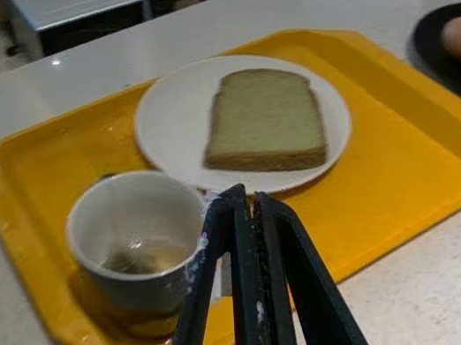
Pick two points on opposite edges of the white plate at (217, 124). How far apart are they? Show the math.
Physical span ≈ 20.6 cm
Opposite edges: (135, 124), (351, 124)
Apparent span = 351 − 135 = 216 px
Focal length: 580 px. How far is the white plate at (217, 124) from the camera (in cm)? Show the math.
Distance from the camera = focal length × physical span / apparent span = 580 × 20.6 / 216 = 55.3 cm
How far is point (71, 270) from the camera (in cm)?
45.3
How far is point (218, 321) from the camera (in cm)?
41.5
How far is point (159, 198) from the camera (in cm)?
41.2
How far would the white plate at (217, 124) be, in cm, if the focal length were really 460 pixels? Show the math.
Distance from the camera = focal length × physical span / apparent span = 460 × 20.6 / 216 = 43.9 cm
